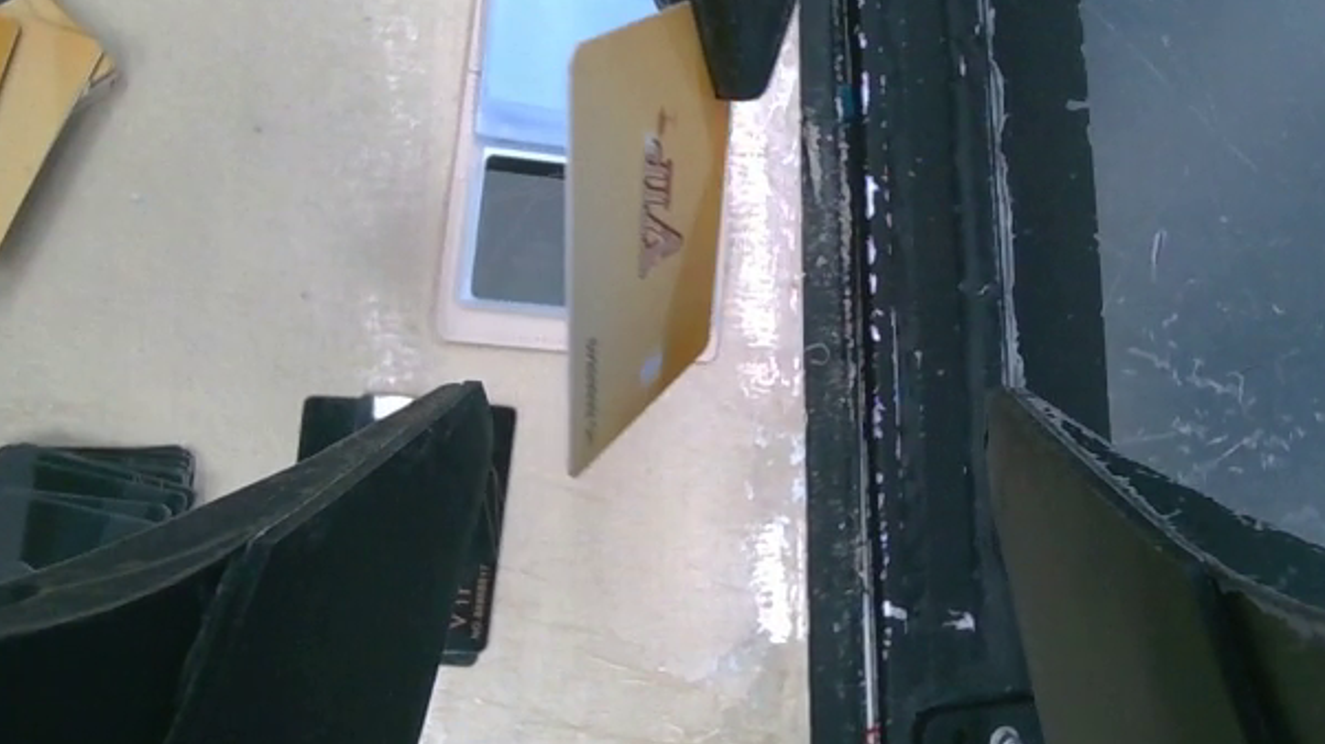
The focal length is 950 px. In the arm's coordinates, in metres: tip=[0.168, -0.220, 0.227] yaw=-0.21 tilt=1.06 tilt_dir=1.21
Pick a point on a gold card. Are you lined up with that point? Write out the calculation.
Gold card: at (648, 137)
Spot straight below the gripper: (599, 427)
Gap right in the image ≈ -0.013 m (measured in the arm's xy plane; from this camera angle, the point appears right of the landing spot)
Gap up in the image ≈ 0.046 m
Image right, in the arm's axes = (cos(yaw), sin(yaw)) = (cos(-0.21), sin(-0.21)) = (0.978, -0.208)
Image up, in the arm's axes = (-sin(yaw), cos(yaw)) = (0.208, 0.978)
Move = gap right × image right + gap up × image up = -0.013 × (0.978, -0.208) + 0.046 × (0.208, 0.978) = (-0.003, 0.048) m
Goal = tip + move = (0.168, -0.220) + (-0.003, 0.048) = (0.165, -0.172) m
Length of the move = √((-0.003)² + 0.048²) = 0.048 m
Lined up (within 0.02 m)? 0.048 ≥ 0.02, so no
